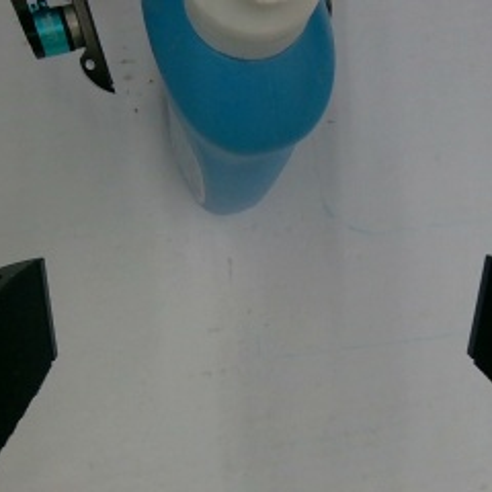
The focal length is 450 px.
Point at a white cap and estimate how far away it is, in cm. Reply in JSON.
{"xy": [247, 27], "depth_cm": 10.5}
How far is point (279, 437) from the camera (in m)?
0.278
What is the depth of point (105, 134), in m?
0.286
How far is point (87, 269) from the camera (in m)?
0.281
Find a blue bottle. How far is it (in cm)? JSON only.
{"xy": [247, 78], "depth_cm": 12.1}
